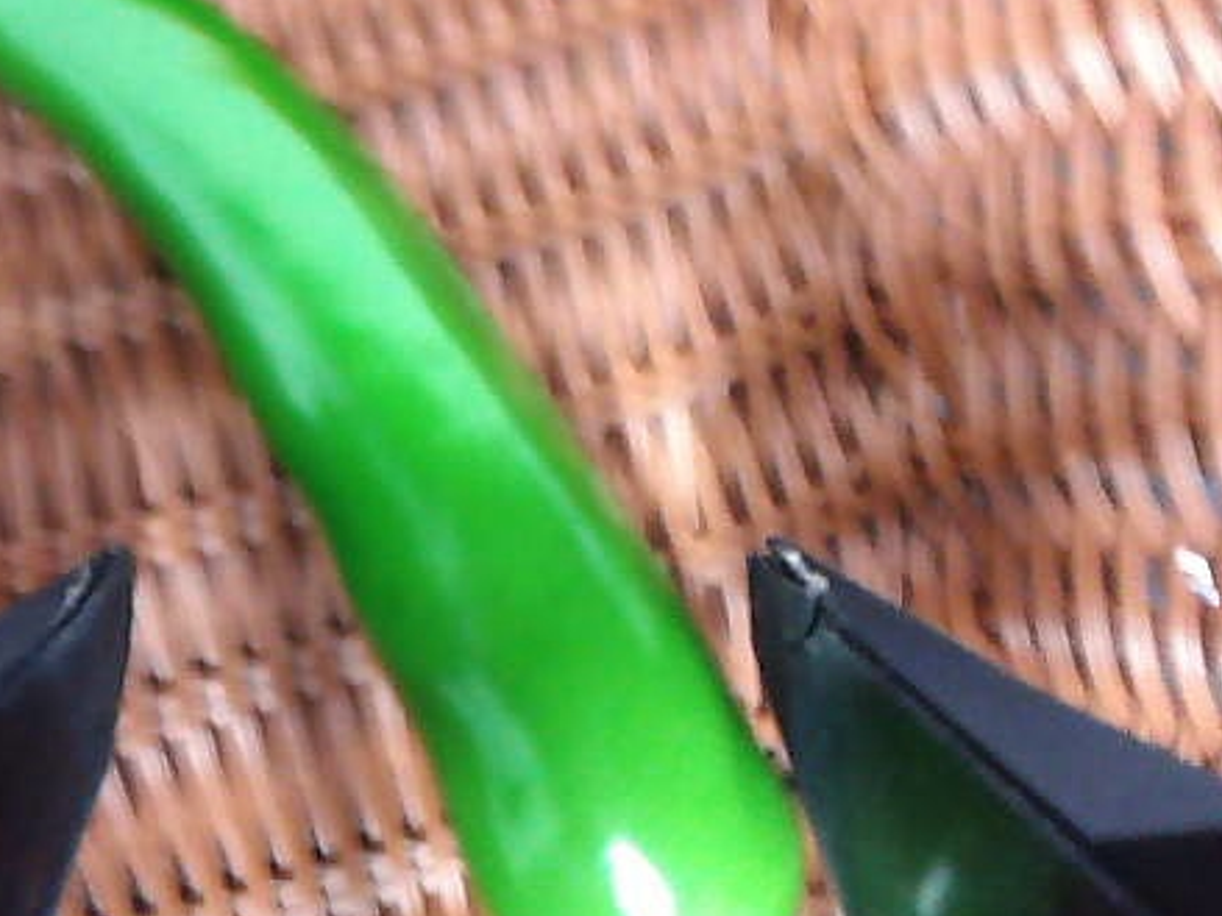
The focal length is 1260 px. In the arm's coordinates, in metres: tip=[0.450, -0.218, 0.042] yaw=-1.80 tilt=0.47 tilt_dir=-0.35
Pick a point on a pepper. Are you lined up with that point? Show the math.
Pepper: pixel (374, 360)
Where the gripper would land: (446, 585)
Error right in the picture ≈ -0.007 m
Error up in the picture ≈ 0.022 m
Picture right, in the arm's axes = (cos(yaw), sin(yaw)) = (cos(-1.80), sin(-1.80)) = (-0.227, -0.974)
Picture up, in the arm's axes = (-sin(yaw), cos(yaw)) = (0.974, -0.227)
Move = error right · picture right + error up · picture up = -0.007 · (-0.227, -0.974) + 0.022 · (0.974, -0.227) = (0.023, 0.002) m
Target = tip + move = (0.450, -0.218) + (0.023, 0.002) = (0.473, -0.216) m
Length of the move = √(0.023² + 0.002²) = 0.023 m
Lined up (within 0.02 m)? 0.023 ≥ 0.02, so no
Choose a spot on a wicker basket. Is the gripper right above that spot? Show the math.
Wicker basket: pixel (984, 218)
Where the gripper would land: (446, 585)
Error right in the picture ≈ 0.055 m
Error up in the picture ≈ 0.037 m
Picture right, in the arm's axes = (cos(yaw), sin(yaw)) = (cos(-1.80), sin(-1.80)) = (-0.227, -0.974)
Picture up, in the arm's axes = (-sin(yaw), cos(yaw)) = (0.974, -0.227)
Move = error right · picture right + error up · picture up = 0.055 · (-0.227, -0.974) + 0.037 · (0.974, -0.227) = (0.024, -0.062) m
Target = tip + move = (0.450, -0.218) + (0.024, -0.062) = (0.474, -0.280) m
Length of the move = √(0.024² + (-0.062)²) = 0.066 m
Lined up (within 0.02 m)? 0.066 ≥ 0.02, so no
